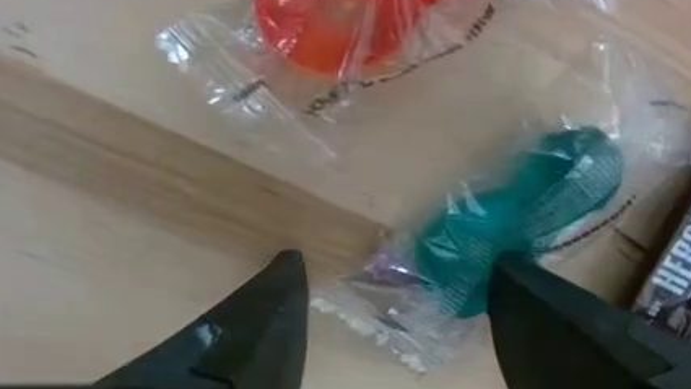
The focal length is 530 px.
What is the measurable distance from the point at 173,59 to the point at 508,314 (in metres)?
0.076

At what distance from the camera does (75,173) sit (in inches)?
4.04

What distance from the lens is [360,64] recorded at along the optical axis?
0.097 m

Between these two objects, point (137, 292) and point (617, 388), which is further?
point (137, 292)

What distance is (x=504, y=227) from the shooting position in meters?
0.102

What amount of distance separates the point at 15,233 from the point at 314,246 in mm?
59

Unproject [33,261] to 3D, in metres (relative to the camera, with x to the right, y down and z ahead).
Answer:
(-0.063, 0.013, 0.108)

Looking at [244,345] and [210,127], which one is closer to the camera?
[244,345]

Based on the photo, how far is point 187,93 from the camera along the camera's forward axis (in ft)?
0.324

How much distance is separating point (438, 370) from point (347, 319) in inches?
0.95

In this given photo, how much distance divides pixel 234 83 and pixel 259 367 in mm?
53

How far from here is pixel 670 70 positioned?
0.324ft

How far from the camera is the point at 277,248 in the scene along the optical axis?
10.8 centimetres

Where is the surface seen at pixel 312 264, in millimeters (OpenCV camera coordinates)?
(-7, 14, 109)

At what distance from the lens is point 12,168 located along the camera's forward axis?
10.2 centimetres

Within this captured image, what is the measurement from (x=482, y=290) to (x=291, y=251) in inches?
1.55

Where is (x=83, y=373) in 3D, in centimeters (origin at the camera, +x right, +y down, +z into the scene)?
(-5.6, 3.8, 11.5)

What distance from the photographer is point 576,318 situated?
0.074m

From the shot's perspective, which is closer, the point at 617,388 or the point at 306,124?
the point at 617,388

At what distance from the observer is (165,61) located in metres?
0.097

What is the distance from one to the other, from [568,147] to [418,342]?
5.1 centimetres
